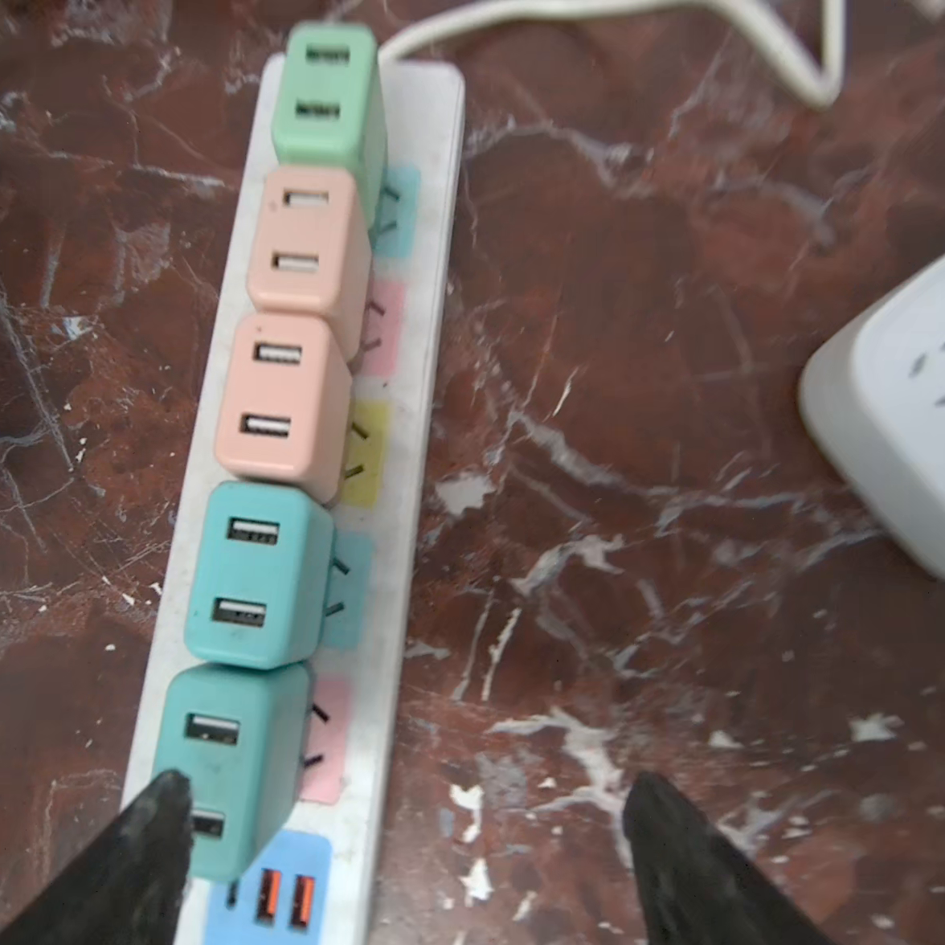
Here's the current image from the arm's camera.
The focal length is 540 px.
sideways and up-down gripper shift to the teal boxy plastic charger plug @ (328,118) (centimeters; count right and down as positive): (-2, -10)
required lateral move for the white power strip @ (424,88): right
the teal boxy plastic charger plug @ (328,118) offset from fingertips along pointing direction (centimeters): 12
Wrist-cam up/down from the gripper's centerline toward the white power strip @ (424,88): up
